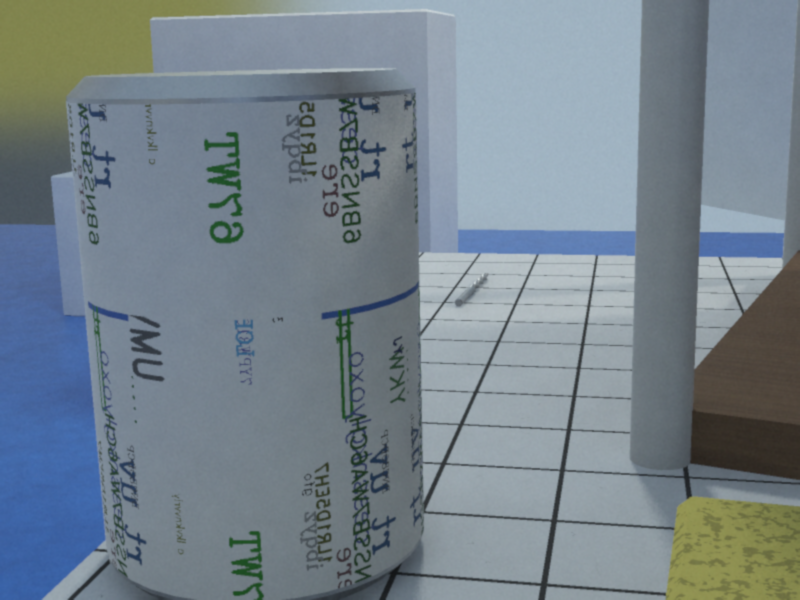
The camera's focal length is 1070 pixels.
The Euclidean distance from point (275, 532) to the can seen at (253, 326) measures 4.3 cm.
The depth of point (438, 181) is 209.2 cm.
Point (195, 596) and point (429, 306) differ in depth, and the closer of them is point (195, 596).
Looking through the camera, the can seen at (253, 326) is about 20.6 cm away.
